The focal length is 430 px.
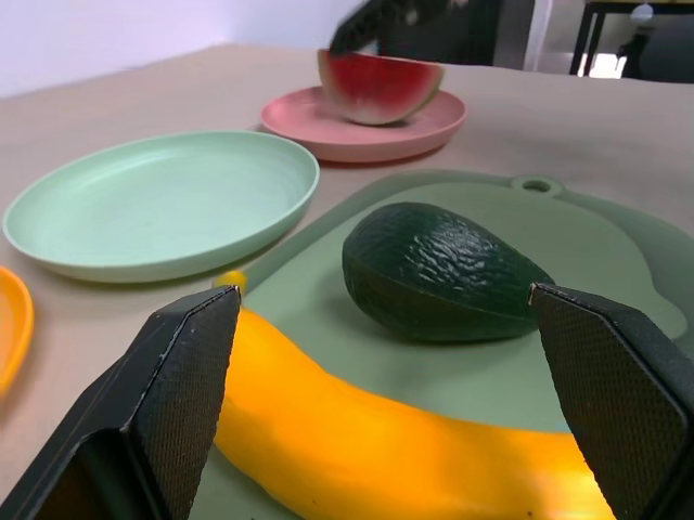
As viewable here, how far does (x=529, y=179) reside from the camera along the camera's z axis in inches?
12.19

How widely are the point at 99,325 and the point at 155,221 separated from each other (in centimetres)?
10.0

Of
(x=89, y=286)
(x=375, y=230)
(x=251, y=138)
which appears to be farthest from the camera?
(x=251, y=138)

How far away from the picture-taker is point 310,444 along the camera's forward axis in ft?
0.39

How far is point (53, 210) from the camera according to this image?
284mm

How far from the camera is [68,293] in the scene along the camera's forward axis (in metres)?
0.23

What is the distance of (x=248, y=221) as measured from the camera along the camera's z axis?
284 mm

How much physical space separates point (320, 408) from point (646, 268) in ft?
0.64

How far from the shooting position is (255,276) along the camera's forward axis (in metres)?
0.23

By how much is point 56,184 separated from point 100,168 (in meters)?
0.04

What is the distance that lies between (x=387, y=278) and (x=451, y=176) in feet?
0.61

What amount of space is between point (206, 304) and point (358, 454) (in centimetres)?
6.2

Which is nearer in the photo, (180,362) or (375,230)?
(180,362)

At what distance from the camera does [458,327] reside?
166mm

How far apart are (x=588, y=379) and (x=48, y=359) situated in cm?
21.3

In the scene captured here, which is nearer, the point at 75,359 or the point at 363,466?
the point at 363,466

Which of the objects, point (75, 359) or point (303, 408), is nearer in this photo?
point (303, 408)

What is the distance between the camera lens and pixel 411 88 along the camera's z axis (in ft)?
1.22

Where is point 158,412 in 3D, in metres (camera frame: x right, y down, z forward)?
(-0.027, 0.022, 0.062)

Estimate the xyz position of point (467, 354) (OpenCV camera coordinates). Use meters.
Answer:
(0.052, 0.040, 0.184)

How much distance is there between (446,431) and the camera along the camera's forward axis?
0.399ft

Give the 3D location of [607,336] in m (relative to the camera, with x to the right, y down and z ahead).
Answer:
(0.044, 0.013, 0.072)

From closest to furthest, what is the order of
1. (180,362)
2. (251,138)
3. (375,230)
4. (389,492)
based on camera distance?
(180,362) < (389,492) < (375,230) < (251,138)
